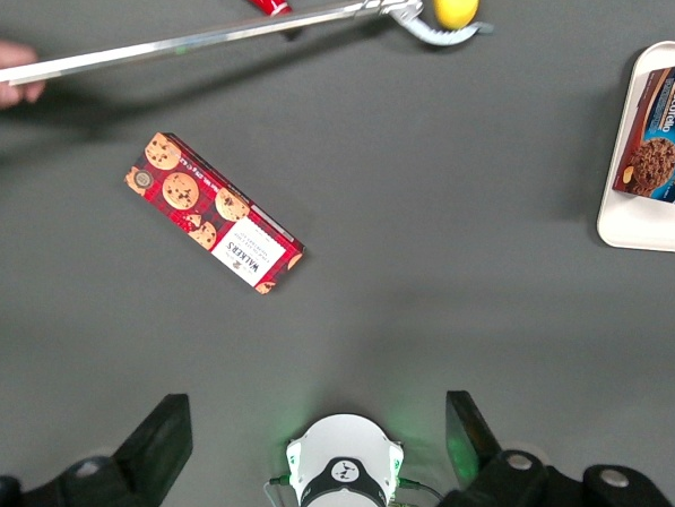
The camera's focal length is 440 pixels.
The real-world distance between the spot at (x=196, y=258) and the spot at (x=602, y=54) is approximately 57.9cm.
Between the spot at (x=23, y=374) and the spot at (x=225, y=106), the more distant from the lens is the spot at (x=23, y=374).
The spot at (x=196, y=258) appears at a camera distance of 62.3cm.
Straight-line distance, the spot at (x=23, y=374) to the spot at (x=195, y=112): 49.5cm.
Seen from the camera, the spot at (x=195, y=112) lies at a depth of 55.9cm.
